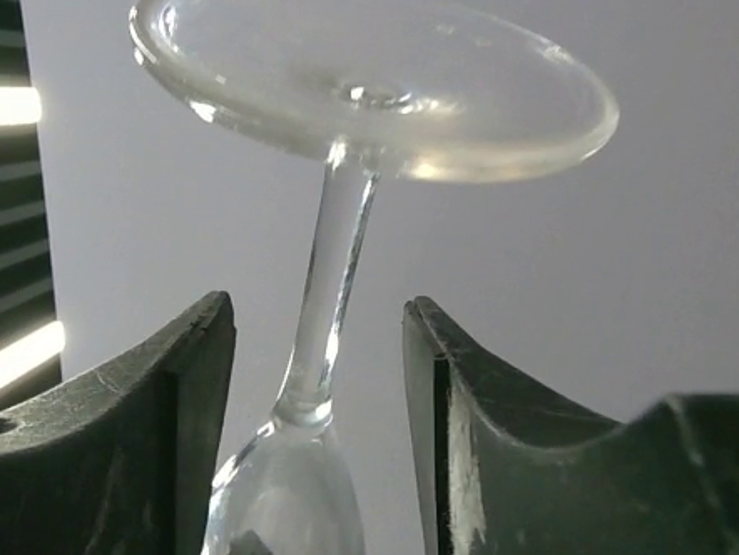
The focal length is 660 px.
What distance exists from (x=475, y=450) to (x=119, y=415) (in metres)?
0.046

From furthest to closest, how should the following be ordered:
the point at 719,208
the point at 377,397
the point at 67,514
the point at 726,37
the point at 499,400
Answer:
the point at 377,397
the point at 719,208
the point at 726,37
the point at 499,400
the point at 67,514

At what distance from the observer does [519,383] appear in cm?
9.6

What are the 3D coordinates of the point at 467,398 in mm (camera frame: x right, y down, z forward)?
(13, 16, 90)

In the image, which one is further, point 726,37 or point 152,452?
point 726,37

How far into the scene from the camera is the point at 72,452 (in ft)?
0.230

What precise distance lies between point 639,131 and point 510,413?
44.6cm

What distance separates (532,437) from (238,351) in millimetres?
551

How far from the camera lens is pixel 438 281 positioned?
0.542 meters

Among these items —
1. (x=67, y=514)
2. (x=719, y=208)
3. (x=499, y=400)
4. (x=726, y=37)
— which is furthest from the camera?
(x=719, y=208)

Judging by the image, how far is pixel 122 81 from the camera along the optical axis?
1.764 feet

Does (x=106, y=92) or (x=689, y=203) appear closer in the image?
(x=689, y=203)

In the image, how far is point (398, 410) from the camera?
1.937 ft

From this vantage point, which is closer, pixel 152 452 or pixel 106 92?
pixel 152 452

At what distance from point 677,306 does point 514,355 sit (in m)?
0.130

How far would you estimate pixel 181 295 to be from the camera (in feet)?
1.957

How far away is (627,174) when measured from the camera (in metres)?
0.486

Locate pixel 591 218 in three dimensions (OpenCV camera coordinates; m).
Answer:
(0.167, -0.045, 0.501)

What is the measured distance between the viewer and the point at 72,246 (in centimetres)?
60.5

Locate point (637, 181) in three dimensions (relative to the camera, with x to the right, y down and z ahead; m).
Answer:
(0.197, -0.071, 0.486)

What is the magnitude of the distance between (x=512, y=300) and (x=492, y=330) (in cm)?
3.1

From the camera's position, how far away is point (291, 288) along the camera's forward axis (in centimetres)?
57.0

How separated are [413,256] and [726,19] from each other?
0.911 feet
